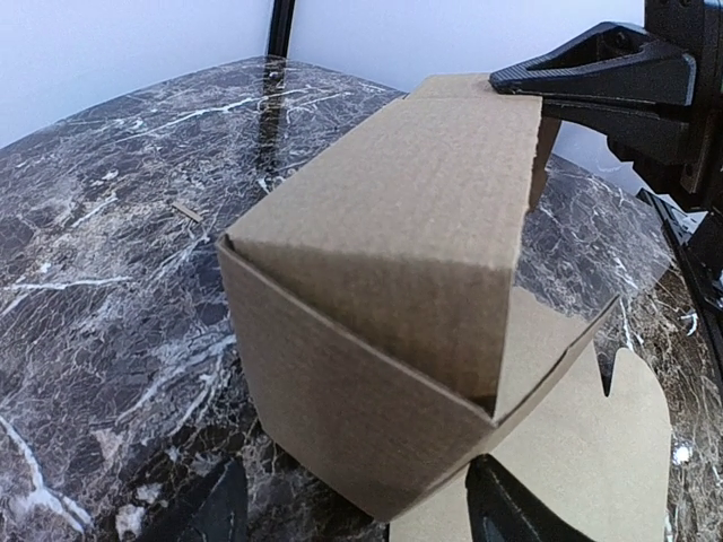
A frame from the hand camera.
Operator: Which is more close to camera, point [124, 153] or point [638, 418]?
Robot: When point [124, 153] and point [638, 418] are compared by distance to the camera, the closer is point [638, 418].
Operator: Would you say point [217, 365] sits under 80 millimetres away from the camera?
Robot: no
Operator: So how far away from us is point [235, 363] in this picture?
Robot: Point [235, 363] sits 174 millimetres from the camera.
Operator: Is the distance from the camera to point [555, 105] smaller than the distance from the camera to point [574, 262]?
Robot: yes
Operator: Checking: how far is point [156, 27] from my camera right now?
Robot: Along the camera's viewing axis, point [156, 27] is 409 millimetres out.
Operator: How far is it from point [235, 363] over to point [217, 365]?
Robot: The direct distance between point [235, 363] and point [217, 365] works out to 9 millimetres.
